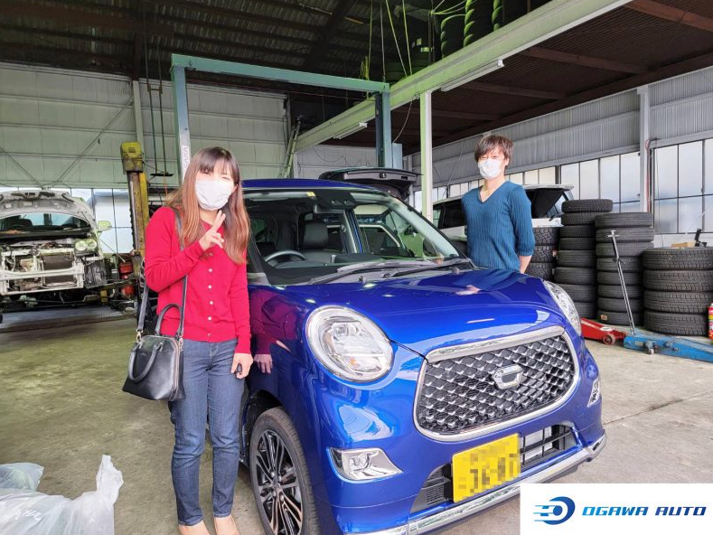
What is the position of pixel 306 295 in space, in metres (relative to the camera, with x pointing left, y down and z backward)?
(0.18, 0.10, -1.72)

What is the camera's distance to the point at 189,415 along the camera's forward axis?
1699mm

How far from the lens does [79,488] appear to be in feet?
7.84

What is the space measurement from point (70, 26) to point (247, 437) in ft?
46.2

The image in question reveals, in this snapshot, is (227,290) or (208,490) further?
(208,490)

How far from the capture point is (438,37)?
9096 mm

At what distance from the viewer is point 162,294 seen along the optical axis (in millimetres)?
1721

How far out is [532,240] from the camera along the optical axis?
2.79 metres

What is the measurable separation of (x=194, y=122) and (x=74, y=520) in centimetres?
1500

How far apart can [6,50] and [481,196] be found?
1476 centimetres

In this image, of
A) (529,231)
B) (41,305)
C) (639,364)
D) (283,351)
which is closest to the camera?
(283,351)

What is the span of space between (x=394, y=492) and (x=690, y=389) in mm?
3144

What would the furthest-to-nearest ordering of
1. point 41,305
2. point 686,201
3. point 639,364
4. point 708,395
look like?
point 686,201
point 41,305
point 639,364
point 708,395

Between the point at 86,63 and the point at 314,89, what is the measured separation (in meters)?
6.93

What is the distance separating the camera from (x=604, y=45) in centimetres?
825

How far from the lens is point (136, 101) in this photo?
548 inches

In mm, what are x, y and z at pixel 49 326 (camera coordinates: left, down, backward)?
(4855, 935, -7379)

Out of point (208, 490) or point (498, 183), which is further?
point (498, 183)

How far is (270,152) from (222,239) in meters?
15.1

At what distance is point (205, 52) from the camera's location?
13.2 m

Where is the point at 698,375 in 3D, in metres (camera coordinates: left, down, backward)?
(-2.76, 0.87, -3.75)

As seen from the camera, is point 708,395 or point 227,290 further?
point 708,395

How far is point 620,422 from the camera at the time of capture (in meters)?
2.86
